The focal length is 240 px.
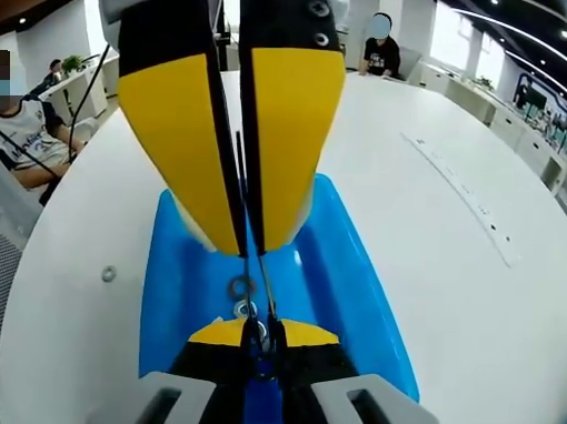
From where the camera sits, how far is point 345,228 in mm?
141

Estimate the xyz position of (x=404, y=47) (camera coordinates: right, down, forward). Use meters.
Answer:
(1.131, -1.494, 1.541)

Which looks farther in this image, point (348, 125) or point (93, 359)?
point (348, 125)

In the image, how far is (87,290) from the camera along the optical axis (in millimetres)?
138

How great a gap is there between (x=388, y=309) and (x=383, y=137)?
1.053 ft

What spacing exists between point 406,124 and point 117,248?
1.656 ft

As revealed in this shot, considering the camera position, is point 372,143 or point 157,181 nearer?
point 157,181

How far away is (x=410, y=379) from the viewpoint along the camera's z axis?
0.076 metres

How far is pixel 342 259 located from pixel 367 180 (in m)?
0.149

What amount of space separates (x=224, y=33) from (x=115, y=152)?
2.295 ft

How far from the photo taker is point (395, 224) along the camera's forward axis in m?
0.215

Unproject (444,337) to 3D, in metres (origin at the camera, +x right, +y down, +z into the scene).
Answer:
(0.130, 0.098, 0.134)

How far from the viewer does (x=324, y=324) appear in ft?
0.470

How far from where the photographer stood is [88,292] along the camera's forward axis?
0.137 m

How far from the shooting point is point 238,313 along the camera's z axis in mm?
143

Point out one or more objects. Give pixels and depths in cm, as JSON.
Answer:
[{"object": "container", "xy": [200, 288], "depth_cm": 15.4}]

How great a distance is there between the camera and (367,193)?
0.803ft

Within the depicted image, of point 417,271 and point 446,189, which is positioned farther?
point 446,189
